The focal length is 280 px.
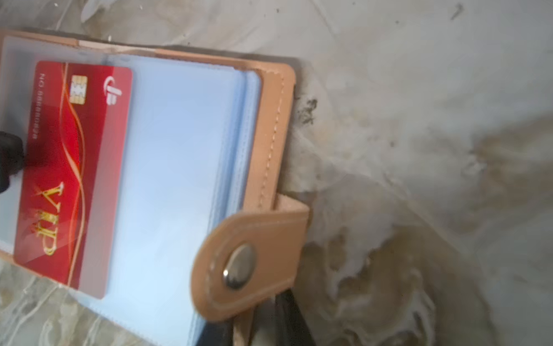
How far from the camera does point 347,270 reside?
96mm

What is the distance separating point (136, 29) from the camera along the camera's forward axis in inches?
4.43

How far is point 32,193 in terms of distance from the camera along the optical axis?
0.116 m

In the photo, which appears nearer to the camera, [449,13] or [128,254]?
[449,13]

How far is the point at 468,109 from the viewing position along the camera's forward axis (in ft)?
0.279

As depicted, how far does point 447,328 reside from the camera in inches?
3.54

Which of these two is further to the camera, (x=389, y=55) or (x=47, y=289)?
(x=47, y=289)

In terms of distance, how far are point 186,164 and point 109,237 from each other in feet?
0.142

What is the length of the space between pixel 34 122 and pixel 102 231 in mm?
57

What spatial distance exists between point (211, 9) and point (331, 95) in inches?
2.25

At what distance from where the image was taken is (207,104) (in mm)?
93

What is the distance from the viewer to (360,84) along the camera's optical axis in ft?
0.301

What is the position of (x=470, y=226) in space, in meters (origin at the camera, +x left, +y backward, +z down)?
(-0.055, -0.087, 0.014)

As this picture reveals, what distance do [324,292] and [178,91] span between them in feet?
0.266

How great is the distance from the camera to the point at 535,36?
0.080 m

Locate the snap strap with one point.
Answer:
(250, 261)

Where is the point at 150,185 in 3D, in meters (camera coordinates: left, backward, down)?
(0.047, -0.102, 0.004)
